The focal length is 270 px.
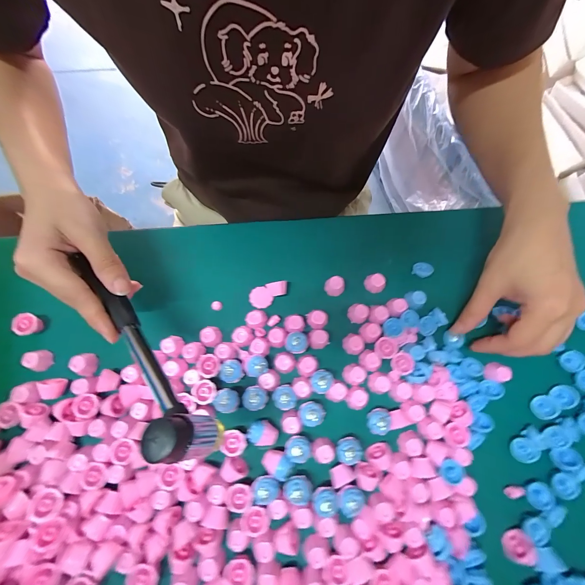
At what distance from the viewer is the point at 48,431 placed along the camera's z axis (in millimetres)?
235

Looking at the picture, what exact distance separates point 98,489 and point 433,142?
0.949m

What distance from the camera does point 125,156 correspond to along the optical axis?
3.626 ft

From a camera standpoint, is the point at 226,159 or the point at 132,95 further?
the point at 132,95

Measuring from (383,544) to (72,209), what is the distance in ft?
1.193

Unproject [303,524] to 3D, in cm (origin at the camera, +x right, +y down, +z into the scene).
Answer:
(0.9, 18.9, 22.1)

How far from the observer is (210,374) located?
0.252 metres

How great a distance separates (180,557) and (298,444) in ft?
0.400

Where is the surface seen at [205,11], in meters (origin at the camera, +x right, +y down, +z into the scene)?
(-0.051, -0.164, 0.159)

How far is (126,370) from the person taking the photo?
0.251m

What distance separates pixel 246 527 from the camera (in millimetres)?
221

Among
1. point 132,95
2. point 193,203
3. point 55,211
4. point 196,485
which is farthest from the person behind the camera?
point 132,95

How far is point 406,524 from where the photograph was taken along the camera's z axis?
0.227m

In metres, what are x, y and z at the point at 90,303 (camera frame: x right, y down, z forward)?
(-0.147, 0.008, 0.198)

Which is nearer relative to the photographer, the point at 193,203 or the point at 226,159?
the point at 226,159

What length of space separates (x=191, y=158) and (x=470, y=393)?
37.4cm

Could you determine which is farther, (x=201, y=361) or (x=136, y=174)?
(x=136, y=174)

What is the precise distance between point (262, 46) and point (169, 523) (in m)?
0.358

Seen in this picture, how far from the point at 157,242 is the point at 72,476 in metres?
0.215

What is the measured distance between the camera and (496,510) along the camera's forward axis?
0.243 m

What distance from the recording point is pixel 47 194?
0.215 meters

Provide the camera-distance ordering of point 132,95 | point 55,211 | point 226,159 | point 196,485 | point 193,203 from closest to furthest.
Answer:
1. point 55,211
2. point 196,485
3. point 226,159
4. point 193,203
5. point 132,95

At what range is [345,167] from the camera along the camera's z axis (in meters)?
0.334
